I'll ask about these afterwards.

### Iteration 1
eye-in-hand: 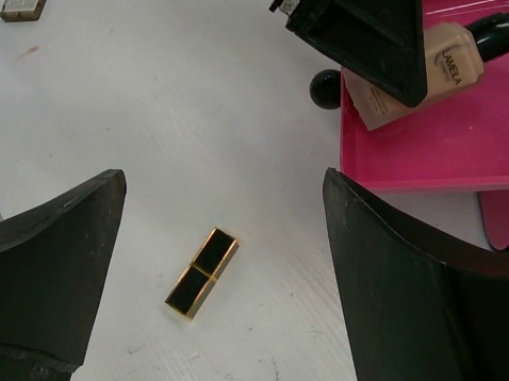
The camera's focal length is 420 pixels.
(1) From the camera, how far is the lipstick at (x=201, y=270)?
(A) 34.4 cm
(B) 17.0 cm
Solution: (A)

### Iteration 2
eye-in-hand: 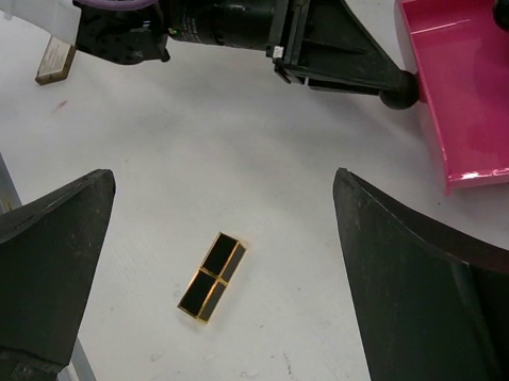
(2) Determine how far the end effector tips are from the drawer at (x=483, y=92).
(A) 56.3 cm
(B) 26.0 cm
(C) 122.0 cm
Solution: (B)

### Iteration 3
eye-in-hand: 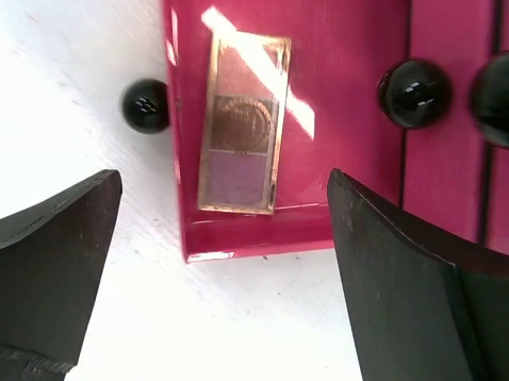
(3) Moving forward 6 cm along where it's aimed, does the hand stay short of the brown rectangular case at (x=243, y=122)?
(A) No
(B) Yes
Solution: (B)

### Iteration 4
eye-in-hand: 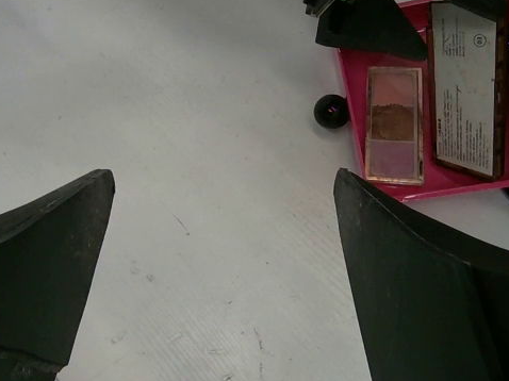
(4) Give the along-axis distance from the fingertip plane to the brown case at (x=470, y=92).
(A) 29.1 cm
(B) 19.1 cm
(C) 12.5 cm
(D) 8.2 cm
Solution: (C)
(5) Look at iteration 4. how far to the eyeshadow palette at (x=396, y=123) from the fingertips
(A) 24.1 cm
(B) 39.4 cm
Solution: (A)
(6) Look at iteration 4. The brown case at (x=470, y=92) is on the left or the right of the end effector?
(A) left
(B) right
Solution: (B)
